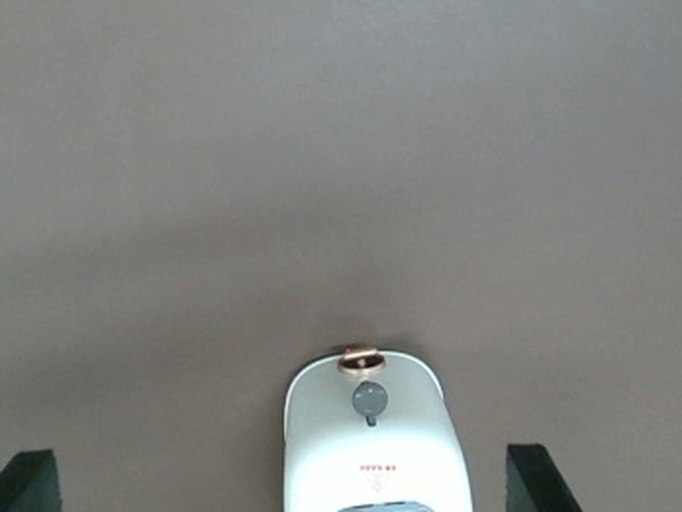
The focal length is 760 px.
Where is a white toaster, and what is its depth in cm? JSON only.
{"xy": [379, 505], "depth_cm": 52.4}
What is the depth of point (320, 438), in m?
0.531
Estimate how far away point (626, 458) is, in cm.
67.3
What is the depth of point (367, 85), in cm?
62.8
